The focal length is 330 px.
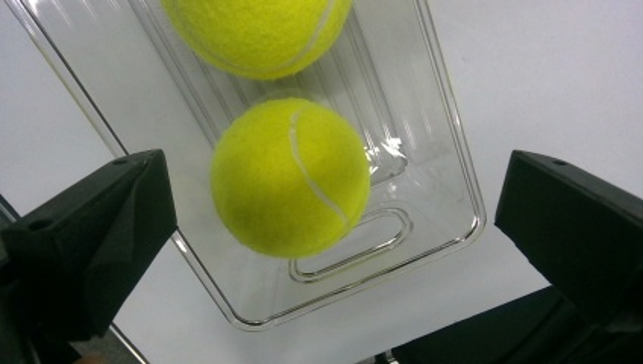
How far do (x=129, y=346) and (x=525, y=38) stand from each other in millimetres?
294

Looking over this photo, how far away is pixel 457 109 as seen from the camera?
178 mm

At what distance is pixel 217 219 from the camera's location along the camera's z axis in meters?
0.19

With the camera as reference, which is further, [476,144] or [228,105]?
[476,144]

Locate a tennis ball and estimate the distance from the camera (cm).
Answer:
(290, 178), 11.5 cm

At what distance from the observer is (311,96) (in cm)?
16.8

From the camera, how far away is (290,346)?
224mm

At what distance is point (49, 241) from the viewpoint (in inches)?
1.98

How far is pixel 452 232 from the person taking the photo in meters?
0.20

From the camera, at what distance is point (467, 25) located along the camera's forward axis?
163 mm

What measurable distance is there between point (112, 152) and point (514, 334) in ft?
1.00

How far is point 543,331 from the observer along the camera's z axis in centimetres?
26.1

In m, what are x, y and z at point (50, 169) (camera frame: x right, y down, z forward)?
(-0.139, -0.007, 0.167)

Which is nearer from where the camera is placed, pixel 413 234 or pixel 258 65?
pixel 258 65

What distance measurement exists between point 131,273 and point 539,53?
8.06 inches

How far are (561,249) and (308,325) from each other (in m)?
0.18

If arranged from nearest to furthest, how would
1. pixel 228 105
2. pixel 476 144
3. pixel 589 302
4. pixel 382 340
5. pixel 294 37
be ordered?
pixel 589 302, pixel 294 37, pixel 228 105, pixel 476 144, pixel 382 340

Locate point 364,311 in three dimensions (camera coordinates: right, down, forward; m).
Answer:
(0.029, 0.087, 0.220)
